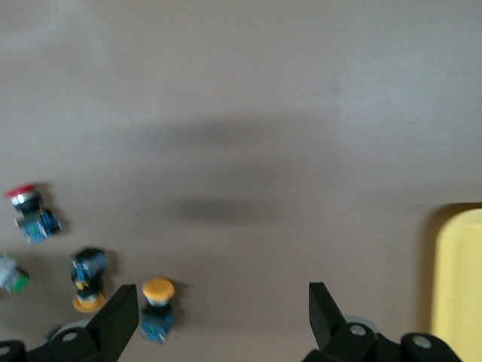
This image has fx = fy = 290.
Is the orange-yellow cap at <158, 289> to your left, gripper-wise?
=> yes
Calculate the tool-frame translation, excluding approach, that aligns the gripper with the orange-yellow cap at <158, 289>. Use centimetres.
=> You'd move 9.7 cm left and 10.5 cm down.
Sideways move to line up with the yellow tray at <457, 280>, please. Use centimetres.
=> That's 25.2 cm right.
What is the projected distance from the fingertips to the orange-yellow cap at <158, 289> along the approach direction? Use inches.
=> About 8.1 in.
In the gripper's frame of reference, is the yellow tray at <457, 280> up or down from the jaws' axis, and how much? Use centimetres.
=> The gripper should go 6.8 cm down.
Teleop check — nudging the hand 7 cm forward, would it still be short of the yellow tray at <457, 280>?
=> yes
